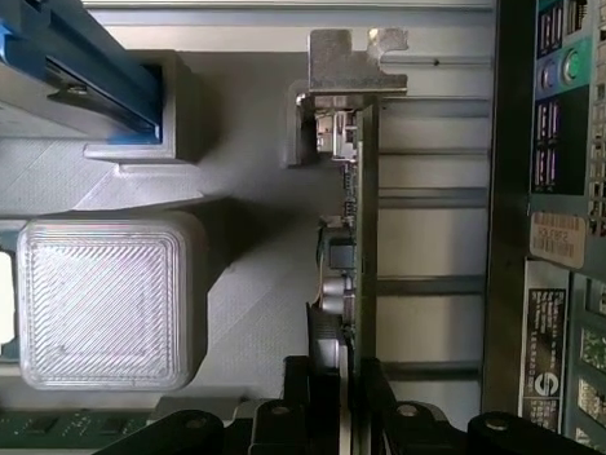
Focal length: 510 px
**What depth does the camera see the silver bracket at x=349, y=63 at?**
approx. 13 centimetres

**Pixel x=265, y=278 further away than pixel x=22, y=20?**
yes

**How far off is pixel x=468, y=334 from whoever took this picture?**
approx. 23 centimetres

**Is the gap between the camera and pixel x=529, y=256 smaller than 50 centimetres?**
yes

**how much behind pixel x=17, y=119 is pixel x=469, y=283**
approx. 7 centimetres

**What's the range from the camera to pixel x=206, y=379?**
approx. 22 centimetres

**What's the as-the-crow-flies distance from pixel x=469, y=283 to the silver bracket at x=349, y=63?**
approx. 14 centimetres

